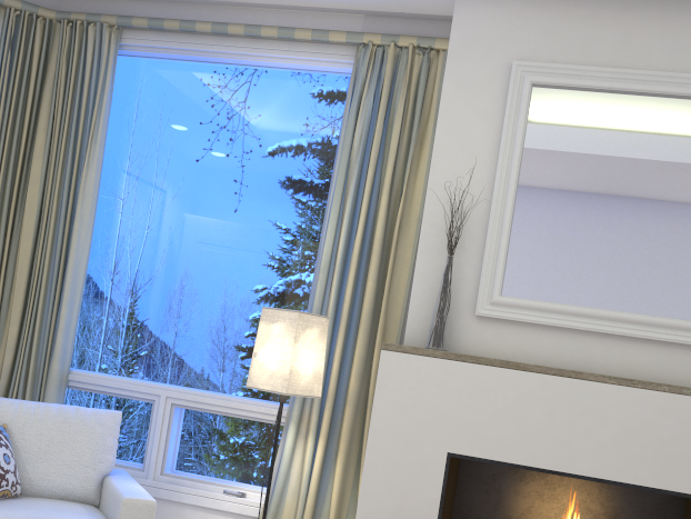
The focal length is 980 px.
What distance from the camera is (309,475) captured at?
3.94m

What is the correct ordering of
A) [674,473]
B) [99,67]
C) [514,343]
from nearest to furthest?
[674,473] → [514,343] → [99,67]

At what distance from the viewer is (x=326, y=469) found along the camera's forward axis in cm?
397

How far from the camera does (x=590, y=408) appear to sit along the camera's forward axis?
11.1 ft

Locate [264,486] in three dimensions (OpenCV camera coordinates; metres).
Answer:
(-0.34, 0.96, 4.10)

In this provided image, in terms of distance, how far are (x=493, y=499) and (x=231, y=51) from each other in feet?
7.23

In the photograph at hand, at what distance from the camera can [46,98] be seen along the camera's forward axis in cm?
446

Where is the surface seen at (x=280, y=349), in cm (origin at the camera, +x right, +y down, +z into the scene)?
(-25, 34, 369)

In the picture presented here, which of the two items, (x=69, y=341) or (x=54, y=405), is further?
(x=69, y=341)

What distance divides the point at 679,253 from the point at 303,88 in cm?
177

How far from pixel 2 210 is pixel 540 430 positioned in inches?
101

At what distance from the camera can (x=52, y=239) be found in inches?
173

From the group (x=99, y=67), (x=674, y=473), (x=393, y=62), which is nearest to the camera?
(x=674, y=473)

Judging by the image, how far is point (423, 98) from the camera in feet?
13.3

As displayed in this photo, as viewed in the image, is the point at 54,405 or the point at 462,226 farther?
the point at 54,405

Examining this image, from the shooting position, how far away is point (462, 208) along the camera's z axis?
3661 mm

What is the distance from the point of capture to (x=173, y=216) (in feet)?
14.5

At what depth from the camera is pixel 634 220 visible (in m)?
3.51

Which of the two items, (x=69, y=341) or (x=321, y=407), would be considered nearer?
(x=321, y=407)

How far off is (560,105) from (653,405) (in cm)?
112

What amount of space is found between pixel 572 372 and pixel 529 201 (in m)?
0.64

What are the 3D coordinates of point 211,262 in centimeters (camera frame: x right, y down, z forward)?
(-59, 2, 434)

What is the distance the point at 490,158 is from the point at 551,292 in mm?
545
